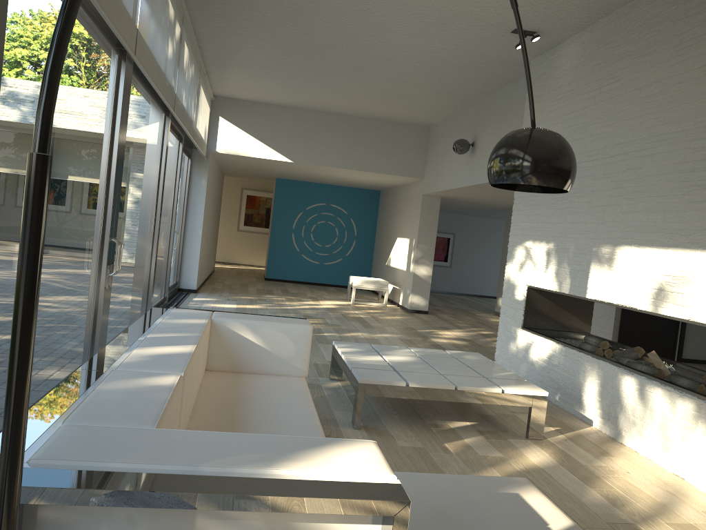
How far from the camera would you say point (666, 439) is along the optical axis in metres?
3.59

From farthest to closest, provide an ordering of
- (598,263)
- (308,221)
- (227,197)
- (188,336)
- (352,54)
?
(227,197), (308,221), (352,54), (598,263), (188,336)

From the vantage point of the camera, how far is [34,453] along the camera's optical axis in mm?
1241

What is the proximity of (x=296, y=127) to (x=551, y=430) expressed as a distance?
265 inches

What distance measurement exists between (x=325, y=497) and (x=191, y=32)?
5.82 m

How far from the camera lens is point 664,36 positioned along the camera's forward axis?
4.00 metres

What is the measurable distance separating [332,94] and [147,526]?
769 centimetres

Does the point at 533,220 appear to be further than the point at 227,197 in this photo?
No

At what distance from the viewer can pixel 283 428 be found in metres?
2.40

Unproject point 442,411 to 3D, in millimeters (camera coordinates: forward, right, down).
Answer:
(4278, 630, 1080)

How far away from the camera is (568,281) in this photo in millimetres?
4863

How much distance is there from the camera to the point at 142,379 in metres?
1.84

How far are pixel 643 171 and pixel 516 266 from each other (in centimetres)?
194

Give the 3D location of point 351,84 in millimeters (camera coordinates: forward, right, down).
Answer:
(7729, -13, -2180)

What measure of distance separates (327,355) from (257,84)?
4266 millimetres

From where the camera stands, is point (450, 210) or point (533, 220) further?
point (450, 210)

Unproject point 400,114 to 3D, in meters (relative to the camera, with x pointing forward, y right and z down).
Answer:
(9.26, 0.73, -2.15)

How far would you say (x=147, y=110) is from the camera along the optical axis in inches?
184

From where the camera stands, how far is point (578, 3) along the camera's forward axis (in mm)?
4538

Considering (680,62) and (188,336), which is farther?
(680,62)

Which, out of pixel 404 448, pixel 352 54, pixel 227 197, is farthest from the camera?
pixel 227 197

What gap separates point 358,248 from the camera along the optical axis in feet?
43.8

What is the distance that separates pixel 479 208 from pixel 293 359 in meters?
9.08
